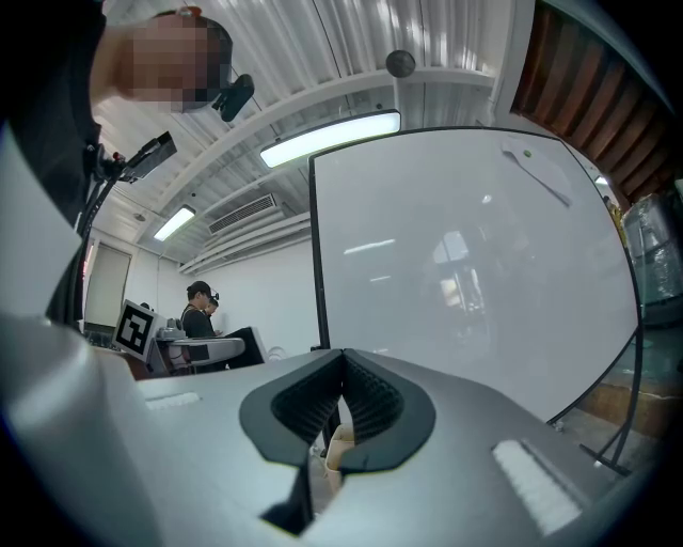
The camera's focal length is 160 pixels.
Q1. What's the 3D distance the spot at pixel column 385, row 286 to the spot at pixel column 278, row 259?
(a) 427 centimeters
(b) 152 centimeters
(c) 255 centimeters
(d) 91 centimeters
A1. c

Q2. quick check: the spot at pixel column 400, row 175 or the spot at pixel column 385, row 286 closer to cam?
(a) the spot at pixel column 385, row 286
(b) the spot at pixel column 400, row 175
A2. a

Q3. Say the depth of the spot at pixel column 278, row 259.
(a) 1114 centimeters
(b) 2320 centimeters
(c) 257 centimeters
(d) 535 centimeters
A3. c

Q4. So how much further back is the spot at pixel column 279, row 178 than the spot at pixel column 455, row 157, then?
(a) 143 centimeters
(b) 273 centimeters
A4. a

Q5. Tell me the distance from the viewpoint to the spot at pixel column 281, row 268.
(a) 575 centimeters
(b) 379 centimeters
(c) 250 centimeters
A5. c

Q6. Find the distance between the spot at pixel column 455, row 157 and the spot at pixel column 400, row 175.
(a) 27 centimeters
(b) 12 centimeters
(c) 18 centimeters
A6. c

